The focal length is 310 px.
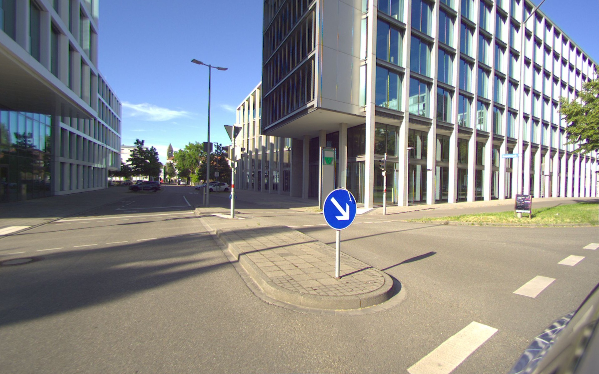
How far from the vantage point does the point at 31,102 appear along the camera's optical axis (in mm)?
20855

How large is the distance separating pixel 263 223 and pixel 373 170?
14.4 meters

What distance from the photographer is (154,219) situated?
42.6ft

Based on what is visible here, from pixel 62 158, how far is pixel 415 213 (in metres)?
34.2

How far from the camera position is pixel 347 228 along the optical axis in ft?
35.3

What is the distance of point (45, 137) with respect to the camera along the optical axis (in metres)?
28.5

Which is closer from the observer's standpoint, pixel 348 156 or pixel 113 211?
pixel 113 211

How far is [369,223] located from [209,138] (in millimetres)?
11508

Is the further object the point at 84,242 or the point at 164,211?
the point at 164,211

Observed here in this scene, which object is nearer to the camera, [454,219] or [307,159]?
[454,219]

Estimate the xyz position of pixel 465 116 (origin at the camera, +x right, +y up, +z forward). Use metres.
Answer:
(17.05, 6.48, 31.02)

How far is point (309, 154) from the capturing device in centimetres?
3893

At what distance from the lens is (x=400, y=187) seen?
25453 mm

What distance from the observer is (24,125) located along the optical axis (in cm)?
2454

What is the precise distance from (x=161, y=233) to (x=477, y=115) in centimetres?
3308

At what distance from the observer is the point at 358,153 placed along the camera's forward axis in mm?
27732

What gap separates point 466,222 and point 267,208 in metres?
10.9

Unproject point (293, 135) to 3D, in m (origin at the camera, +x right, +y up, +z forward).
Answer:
(-0.29, 5.37, 35.88)

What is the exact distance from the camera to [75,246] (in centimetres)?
748

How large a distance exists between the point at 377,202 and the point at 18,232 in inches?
952

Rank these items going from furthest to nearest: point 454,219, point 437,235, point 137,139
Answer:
point 137,139
point 454,219
point 437,235

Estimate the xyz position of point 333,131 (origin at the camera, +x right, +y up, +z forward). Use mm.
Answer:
(3906, 5161, 32087)

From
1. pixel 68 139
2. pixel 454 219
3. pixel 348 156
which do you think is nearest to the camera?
pixel 454 219
